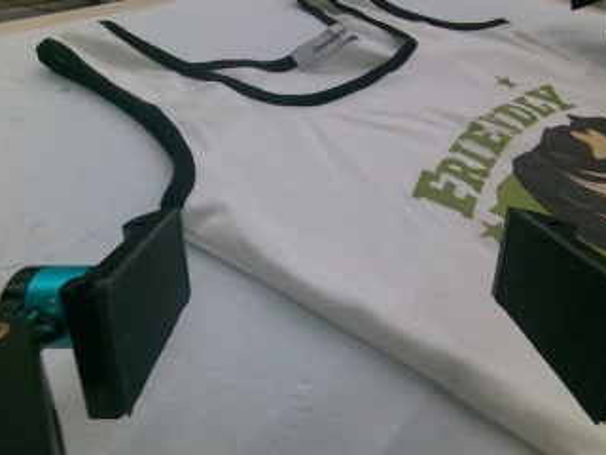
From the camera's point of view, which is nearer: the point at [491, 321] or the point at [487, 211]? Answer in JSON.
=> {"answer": "point at [491, 321]"}
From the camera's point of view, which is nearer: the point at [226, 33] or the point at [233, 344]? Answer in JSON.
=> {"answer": "point at [233, 344]"}
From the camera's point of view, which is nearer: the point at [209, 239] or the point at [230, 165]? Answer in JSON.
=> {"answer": "point at [209, 239]"}
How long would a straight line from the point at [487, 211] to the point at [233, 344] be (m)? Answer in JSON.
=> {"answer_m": 0.130}
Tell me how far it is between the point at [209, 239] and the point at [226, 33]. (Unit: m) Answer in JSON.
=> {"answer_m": 0.220}
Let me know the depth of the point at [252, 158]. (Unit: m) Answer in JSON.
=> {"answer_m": 0.203}
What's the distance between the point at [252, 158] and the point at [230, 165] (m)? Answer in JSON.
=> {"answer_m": 0.013}
